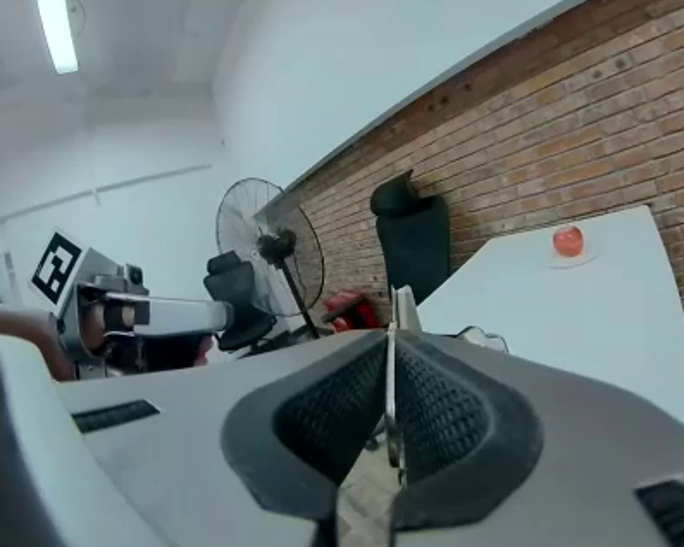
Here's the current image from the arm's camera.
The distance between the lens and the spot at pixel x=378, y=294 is 72 in.
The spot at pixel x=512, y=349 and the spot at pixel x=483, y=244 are 30 in apart.
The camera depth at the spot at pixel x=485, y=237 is 40 in.
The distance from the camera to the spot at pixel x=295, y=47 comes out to 49 in.
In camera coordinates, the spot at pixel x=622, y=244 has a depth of 17 in.
